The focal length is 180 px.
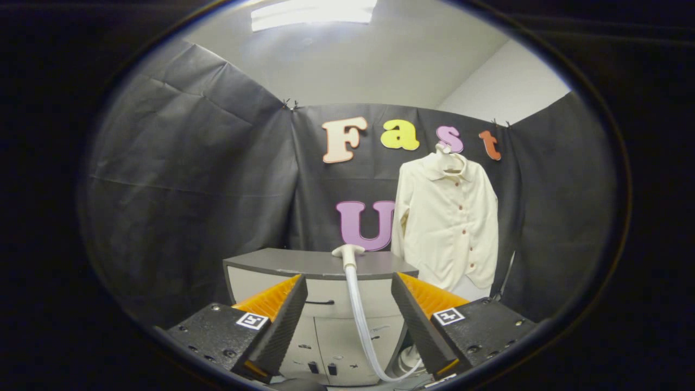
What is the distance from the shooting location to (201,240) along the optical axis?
16.81 inches

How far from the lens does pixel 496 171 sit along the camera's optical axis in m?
0.916

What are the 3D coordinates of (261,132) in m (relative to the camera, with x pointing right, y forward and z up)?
(-0.437, 0.729, 0.393)

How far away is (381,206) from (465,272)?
0.544m

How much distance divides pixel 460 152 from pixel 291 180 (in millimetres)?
1033

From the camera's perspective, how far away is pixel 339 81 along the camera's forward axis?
68.80 inches

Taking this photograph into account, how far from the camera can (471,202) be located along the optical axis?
0.560m

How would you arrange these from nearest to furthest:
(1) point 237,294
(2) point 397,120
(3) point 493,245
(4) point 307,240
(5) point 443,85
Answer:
(1) point 237,294 < (3) point 493,245 < (4) point 307,240 < (2) point 397,120 < (5) point 443,85

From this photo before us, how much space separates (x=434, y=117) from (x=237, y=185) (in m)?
1.249

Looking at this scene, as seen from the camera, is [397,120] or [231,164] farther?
[397,120]

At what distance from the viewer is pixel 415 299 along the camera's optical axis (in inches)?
3.88

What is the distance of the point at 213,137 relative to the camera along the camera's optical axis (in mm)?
457

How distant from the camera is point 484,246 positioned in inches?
19.96

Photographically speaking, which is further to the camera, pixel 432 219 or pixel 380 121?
pixel 380 121

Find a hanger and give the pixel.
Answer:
(448, 154)

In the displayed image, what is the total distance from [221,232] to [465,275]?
898mm

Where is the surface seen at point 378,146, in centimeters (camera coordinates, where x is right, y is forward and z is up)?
(15.0, 94.2, 36.2)

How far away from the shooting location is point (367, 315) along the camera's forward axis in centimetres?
34.9
